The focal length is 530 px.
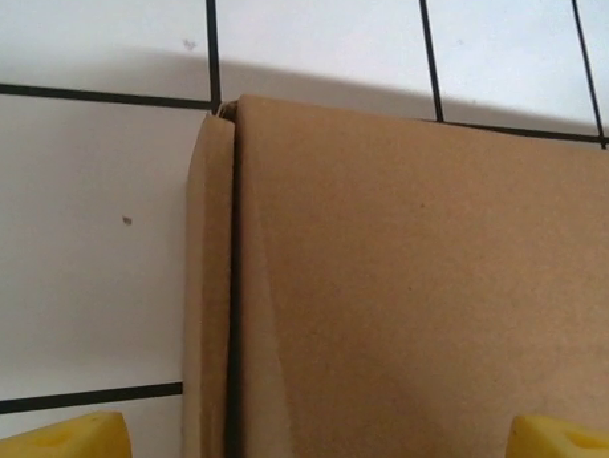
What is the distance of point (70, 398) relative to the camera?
15.8cm

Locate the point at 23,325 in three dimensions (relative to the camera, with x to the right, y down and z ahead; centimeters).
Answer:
(-8.5, 2.9, 15.8)

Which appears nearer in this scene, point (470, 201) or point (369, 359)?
point (369, 359)

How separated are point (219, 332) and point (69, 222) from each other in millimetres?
70

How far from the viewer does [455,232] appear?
14.3cm

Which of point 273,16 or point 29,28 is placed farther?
point 273,16

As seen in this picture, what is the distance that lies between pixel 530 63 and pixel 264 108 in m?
0.179

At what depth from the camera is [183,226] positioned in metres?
0.182

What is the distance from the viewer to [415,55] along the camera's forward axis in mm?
237

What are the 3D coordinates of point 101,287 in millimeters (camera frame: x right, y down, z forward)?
(-65, 19, 168)

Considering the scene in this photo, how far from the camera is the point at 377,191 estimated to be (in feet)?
0.462

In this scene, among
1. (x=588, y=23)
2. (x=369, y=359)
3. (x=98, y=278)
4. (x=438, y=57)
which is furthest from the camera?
(x=588, y=23)

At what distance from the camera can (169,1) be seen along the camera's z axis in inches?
7.90

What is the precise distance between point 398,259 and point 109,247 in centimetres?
9.6

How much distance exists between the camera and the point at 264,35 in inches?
8.35

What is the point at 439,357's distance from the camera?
0.123 metres

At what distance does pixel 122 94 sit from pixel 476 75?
16.0cm

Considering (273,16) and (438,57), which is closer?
(273,16)

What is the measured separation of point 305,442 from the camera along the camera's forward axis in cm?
10.3

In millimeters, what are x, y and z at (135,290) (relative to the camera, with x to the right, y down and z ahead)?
(-55, 20, 172)

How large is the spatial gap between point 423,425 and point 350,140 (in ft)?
0.252

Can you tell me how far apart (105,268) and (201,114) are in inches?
2.58

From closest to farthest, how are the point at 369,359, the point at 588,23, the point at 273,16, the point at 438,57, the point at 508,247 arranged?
the point at 369,359
the point at 508,247
the point at 273,16
the point at 438,57
the point at 588,23
